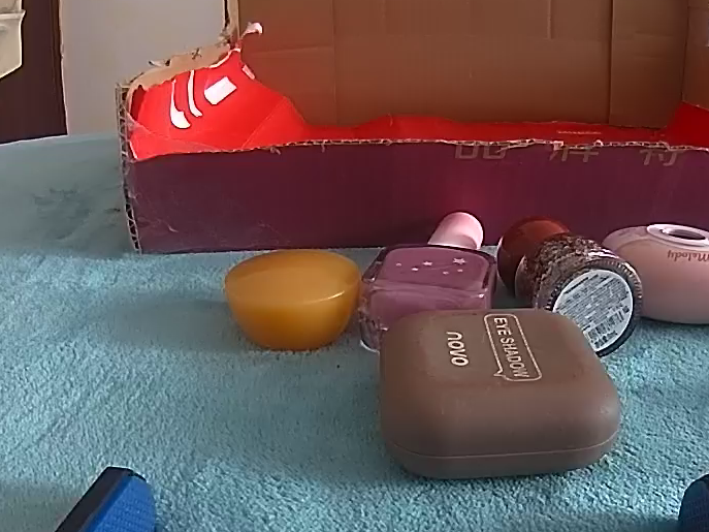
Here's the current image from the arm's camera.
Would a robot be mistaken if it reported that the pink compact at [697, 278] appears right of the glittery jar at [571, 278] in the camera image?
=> no
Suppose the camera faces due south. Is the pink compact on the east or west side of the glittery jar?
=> west
